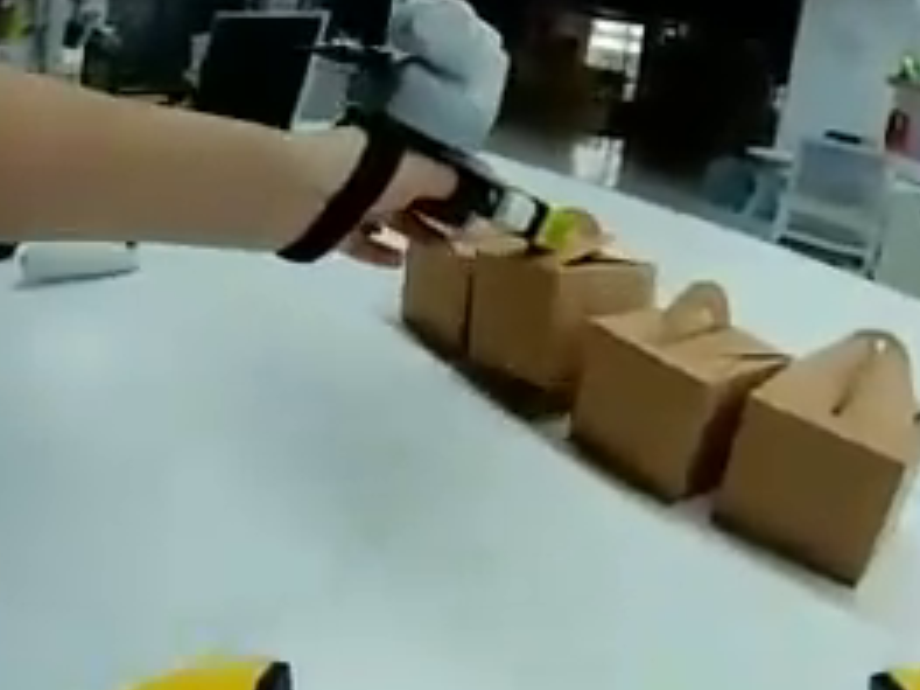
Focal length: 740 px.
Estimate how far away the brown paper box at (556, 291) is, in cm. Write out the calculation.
True span ≈ 13.3 cm
Edges: (483, 372), (603, 241)
Span in pixels = √((603 − 483)² + (372 − 241)²) = 178 px
Depth = focal length × true span ÷ span in pixels = 740 × 13.3 ÷ 178 = 55.3 cm
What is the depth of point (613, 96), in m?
5.178
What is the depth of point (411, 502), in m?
0.390
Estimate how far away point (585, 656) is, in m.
0.304
